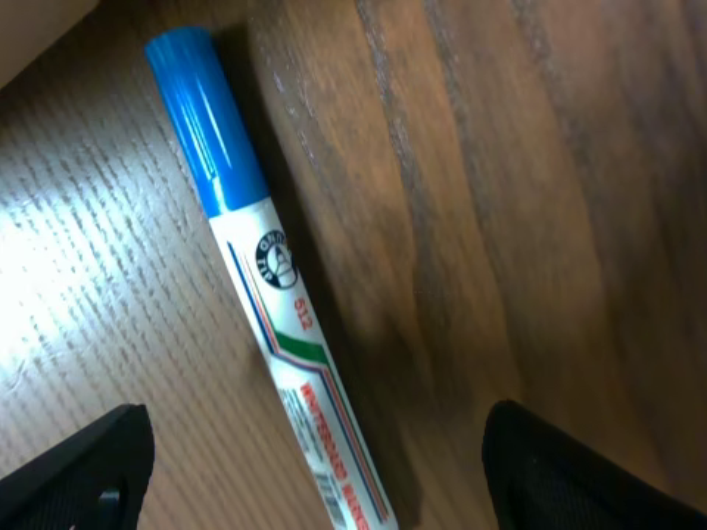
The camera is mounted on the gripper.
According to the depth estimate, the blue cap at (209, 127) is 10 centimetres from the camera.
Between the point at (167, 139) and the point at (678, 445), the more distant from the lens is the point at (678, 445).
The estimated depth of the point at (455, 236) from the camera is 12 centimetres.
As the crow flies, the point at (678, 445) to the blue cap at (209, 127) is 14 centimetres.
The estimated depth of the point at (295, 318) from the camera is 11 centimetres.
